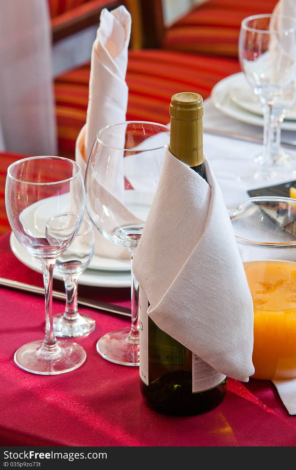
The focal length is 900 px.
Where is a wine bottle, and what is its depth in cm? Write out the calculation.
Pixel: (157, 348)
Endpoints: (176, 414), (185, 92)
Size in the image = √((185 − 176)² + (414 − 92)²) = 322 px
True size ≈ 27.8 cm
Distance = focal length × true size / size in the image = 900 × 27.8 / 322 = 77.7 cm
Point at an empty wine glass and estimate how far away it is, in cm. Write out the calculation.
Pixel: (123, 206)
Endpoints: (118, 362), (129, 121)
Size in the image = √((129 − 118)² + (362 − 121)²) = 241 px
True size ≈ 22.4 cm
Distance = focal length × true size / size in the image = 900 × 22.4 / 241 = 83.7 cm
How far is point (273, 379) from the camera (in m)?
0.827
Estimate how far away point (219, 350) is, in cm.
74.0
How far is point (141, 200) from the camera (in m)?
0.837
